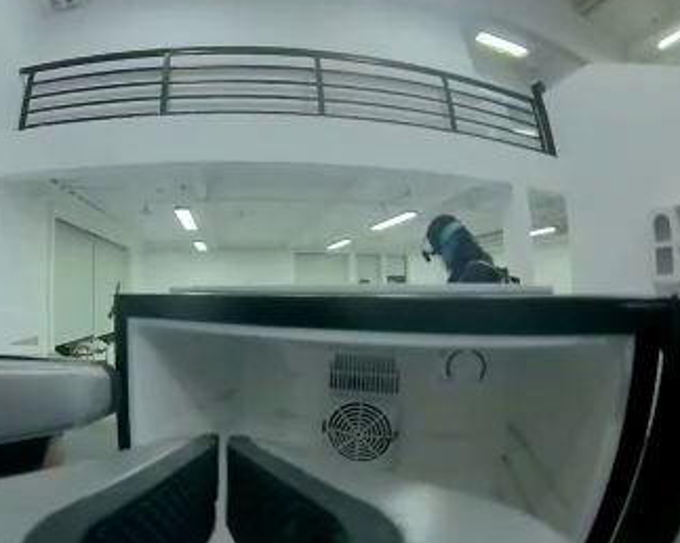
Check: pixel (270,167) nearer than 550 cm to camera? Yes
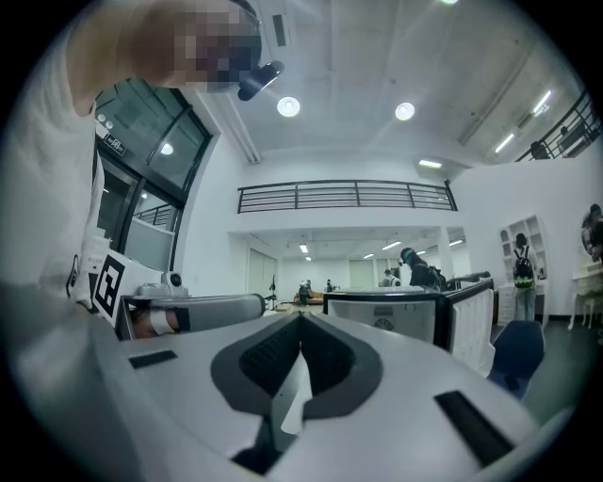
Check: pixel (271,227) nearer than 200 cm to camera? No
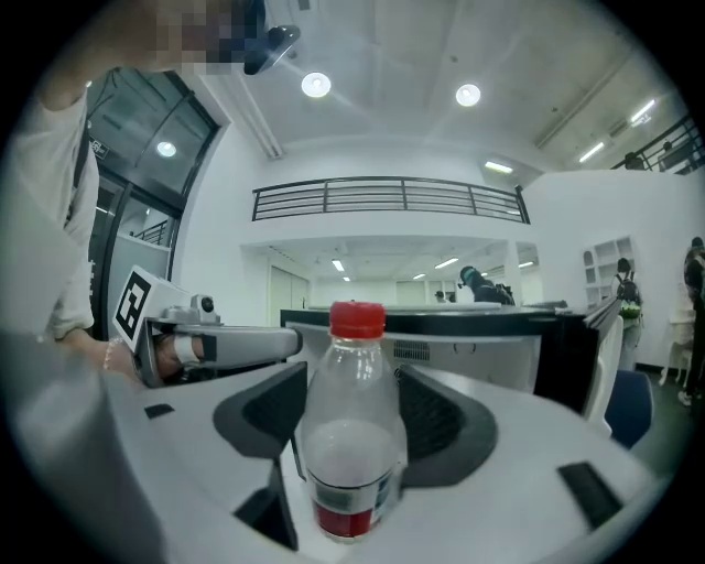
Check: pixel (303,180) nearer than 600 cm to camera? Yes
